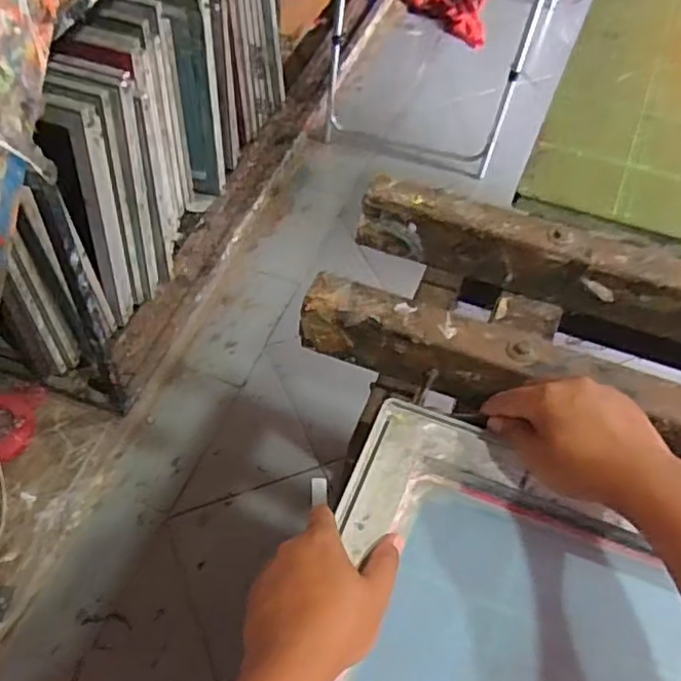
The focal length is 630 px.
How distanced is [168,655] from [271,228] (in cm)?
131.9

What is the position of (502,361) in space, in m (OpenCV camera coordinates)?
(0.124, 0.021, 0.515)

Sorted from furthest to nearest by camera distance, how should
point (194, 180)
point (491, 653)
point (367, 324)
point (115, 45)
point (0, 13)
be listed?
point (194, 180) > point (115, 45) > point (0, 13) > point (367, 324) > point (491, 653)

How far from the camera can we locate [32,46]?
92.6 cm

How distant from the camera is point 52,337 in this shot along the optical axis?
1.399m

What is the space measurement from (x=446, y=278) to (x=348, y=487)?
31.4 centimetres

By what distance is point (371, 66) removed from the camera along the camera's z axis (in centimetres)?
267.9

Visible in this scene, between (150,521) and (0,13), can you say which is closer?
(0,13)

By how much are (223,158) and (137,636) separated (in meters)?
1.322

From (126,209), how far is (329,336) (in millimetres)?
1050

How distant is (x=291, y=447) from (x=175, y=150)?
812 mm

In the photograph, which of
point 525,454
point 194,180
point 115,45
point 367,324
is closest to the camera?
point 525,454

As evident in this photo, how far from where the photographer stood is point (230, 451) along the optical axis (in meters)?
1.530

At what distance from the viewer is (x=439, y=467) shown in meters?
0.479

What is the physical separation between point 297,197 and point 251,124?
0.829 feet

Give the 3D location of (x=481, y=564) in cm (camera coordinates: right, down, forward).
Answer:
(10.1, 16.4, 44.8)

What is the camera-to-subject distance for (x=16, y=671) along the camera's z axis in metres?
1.126

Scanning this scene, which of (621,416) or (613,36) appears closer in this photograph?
(621,416)

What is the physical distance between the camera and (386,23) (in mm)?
2683

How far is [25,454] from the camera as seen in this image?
1.375 meters

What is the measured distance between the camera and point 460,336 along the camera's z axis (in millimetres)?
533

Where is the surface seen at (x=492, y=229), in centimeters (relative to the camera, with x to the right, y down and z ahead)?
(13.3, -9.2, 62.1)

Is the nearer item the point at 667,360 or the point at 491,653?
the point at 491,653
